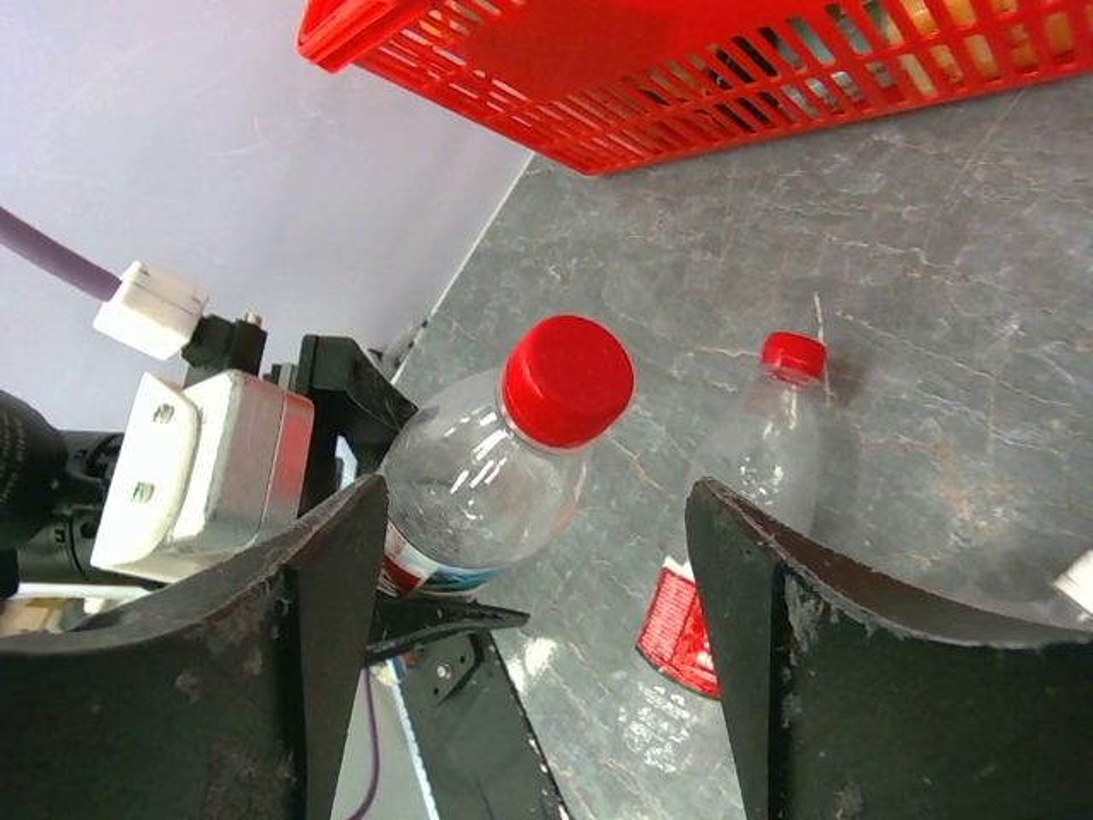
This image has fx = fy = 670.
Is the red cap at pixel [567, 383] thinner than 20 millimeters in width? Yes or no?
no
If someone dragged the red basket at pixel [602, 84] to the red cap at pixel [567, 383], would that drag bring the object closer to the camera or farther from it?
closer
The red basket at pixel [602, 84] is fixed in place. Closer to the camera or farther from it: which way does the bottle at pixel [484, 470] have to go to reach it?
farther
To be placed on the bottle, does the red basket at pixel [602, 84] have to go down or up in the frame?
down
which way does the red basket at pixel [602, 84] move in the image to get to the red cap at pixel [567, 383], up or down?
down
